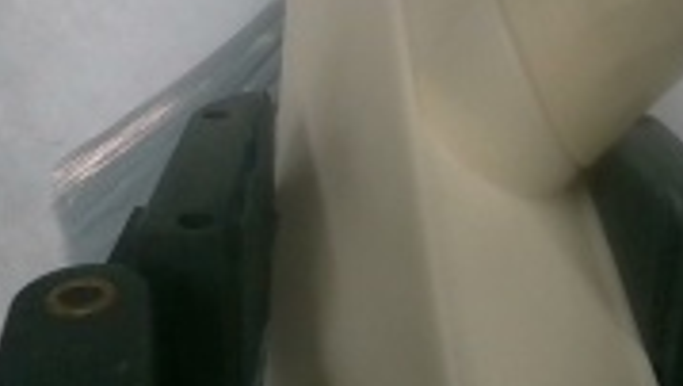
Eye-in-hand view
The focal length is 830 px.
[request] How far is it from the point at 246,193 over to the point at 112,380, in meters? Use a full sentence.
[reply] The Euclidean distance from the point at 246,193 to the point at 112,380 measures 0.028 metres.
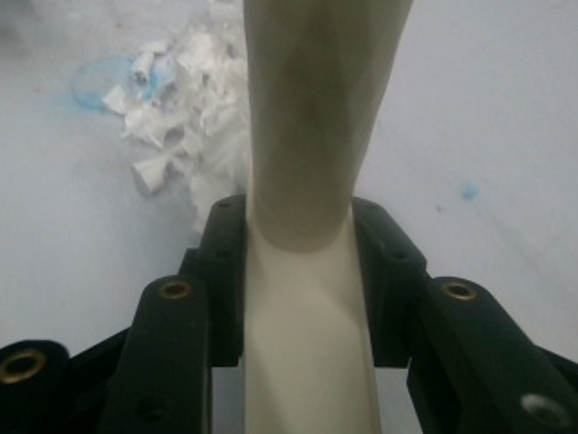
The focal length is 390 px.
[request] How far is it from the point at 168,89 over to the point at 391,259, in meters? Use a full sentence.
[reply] The Euclidean distance from the point at 168,89 to the point at 391,259 measures 0.188 metres.
